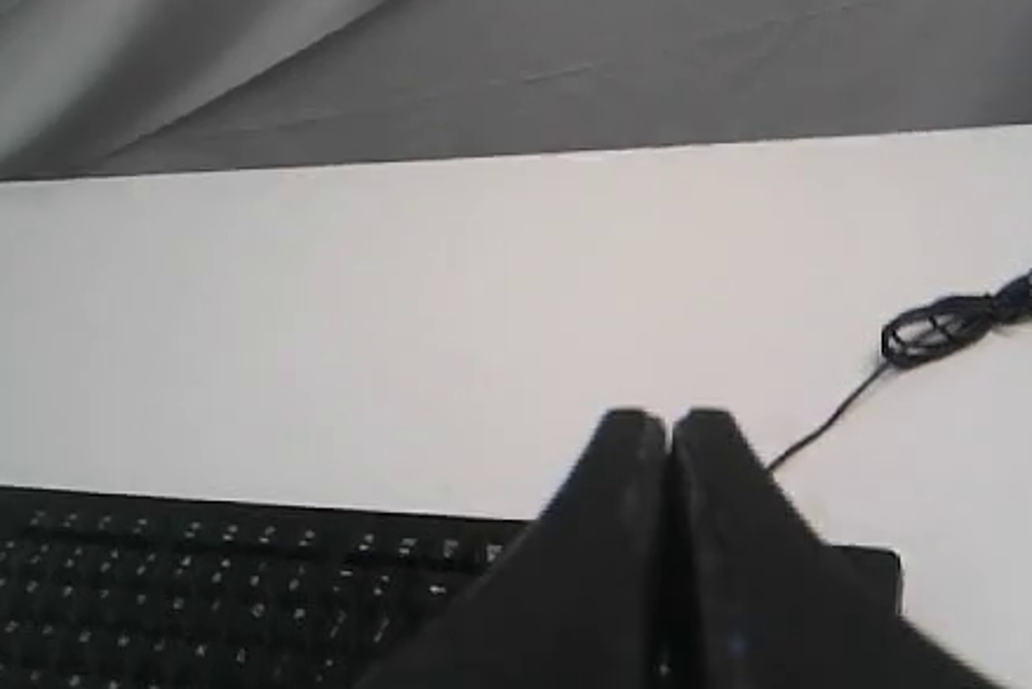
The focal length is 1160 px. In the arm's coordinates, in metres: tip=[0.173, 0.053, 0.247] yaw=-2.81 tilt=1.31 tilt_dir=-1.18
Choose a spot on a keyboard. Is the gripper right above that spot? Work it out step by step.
Keyboard: pixel (97, 640)
Spot straight below the gripper: below the picture
Error right in the picture ≈ -0.277 m
Error up in the picture ≈ 0.202 m
Picture right, in the arm's axes = (cos(yaw), sin(yaw)) = (cos(-2.81), sin(-2.81)) = (-0.946, -0.326)
Picture up, in the arm's axes = (-sin(yaw), cos(yaw)) = (0.326, -0.946)
Move = error right * picture right + error up * picture up = -0.277 * (-0.946, -0.326) + 0.202 * (0.326, -0.946) = (0.328, -0.101) m
Goal = tip + move = (0.173, 0.053) + (0.328, -0.101) = (0.501, -0.048) m
Distance to move = sqrt(0.328^2 + (-0.101)^2) = 0.343 m
Lined up (within 0.02 m)? 0.343 >= 0.02, so no
